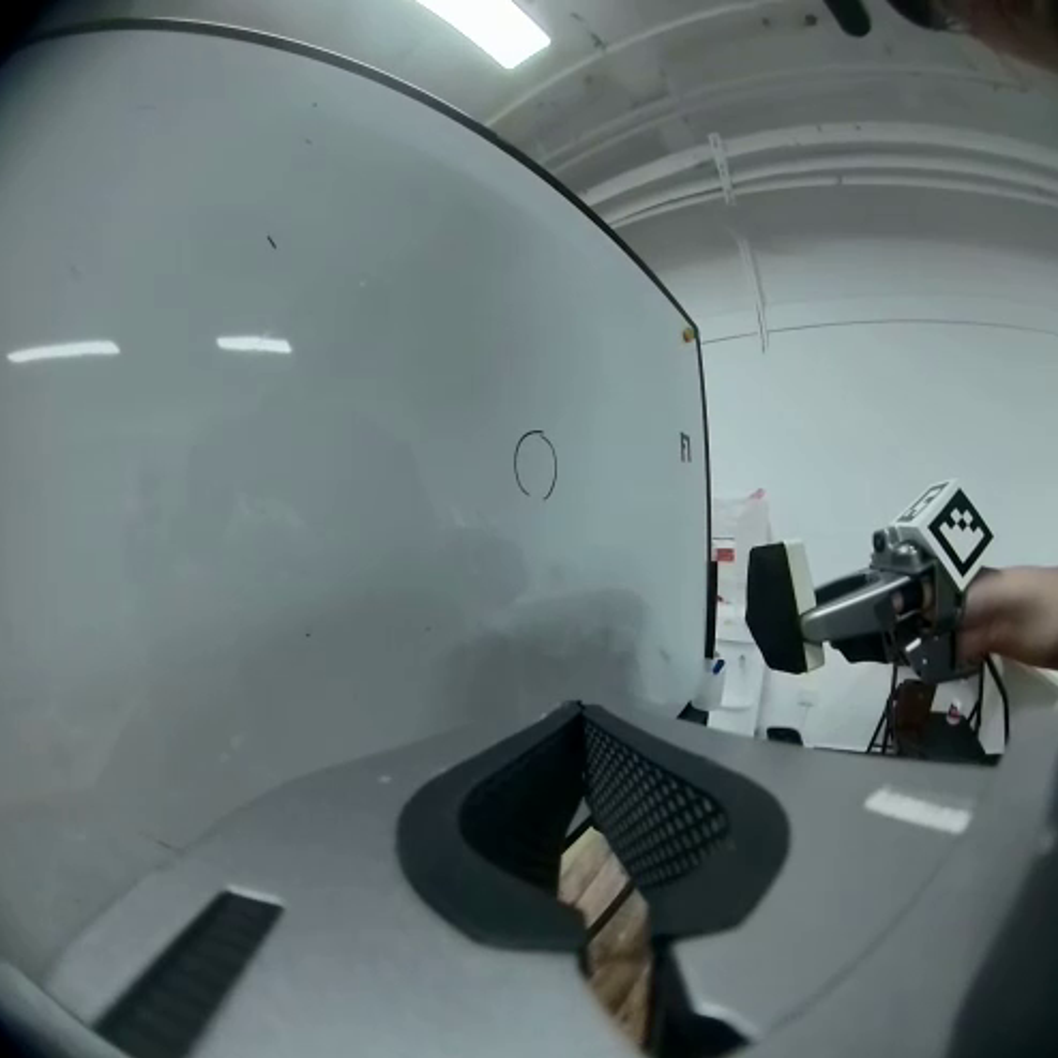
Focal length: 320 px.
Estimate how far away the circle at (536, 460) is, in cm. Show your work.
True size ≈ 6.8 cm
Opposite edges: (536, 429), (536, 497)
Apparent size = 497 - 429 = 68 px
Distance from the camera = focal length * true size / apparent size = 320 * 6.8 / 68 = 32.0 cm
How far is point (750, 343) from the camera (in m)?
1.36
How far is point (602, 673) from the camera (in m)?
0.41
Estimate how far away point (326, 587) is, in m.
0.17
